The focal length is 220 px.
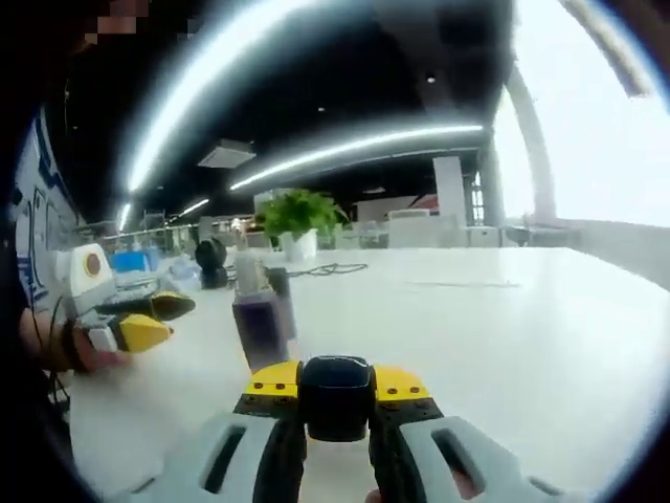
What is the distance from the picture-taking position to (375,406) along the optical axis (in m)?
0.071

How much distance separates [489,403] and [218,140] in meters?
4.094

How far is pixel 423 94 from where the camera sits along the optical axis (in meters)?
2.330

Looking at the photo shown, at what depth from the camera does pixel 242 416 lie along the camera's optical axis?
0.178 feet

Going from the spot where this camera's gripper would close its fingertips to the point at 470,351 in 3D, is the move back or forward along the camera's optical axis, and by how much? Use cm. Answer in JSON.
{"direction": "forward", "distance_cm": 5.5}

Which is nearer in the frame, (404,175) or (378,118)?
(378,118)

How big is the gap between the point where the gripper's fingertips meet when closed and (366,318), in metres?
0.180

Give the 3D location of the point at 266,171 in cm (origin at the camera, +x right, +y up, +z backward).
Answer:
(-169.5, 187.7, -428.3)

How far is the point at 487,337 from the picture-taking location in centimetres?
19.8

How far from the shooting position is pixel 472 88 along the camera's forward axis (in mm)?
1988

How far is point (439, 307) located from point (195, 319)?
410mm

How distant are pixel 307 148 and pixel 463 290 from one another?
423.3 cm

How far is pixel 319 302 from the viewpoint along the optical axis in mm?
394

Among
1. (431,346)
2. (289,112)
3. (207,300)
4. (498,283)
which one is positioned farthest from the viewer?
(289,112)

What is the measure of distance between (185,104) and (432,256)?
3.190m

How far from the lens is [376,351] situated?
0.214 metres

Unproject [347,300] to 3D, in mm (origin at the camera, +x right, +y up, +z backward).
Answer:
(3, -74, -397)

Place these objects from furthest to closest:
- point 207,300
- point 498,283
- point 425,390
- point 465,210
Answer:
point 465,210 → point 207,300 → point 498,283 → point 425,390

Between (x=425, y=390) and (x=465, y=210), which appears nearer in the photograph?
(x=425, y=390)

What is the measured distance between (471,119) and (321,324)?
4217mm

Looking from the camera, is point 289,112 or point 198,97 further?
point 289,112

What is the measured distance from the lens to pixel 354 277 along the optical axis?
0.572m

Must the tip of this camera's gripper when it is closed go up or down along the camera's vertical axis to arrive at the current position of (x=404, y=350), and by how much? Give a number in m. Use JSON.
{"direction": "down", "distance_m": 0.038}

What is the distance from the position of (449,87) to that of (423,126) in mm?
1119

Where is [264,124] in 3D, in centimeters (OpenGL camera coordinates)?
(-125.1, 207.5, -279.7)

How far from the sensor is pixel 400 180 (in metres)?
4.797

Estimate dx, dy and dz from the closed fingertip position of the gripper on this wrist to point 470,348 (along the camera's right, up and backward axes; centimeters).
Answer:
(11.6, -3.5, -5.9)
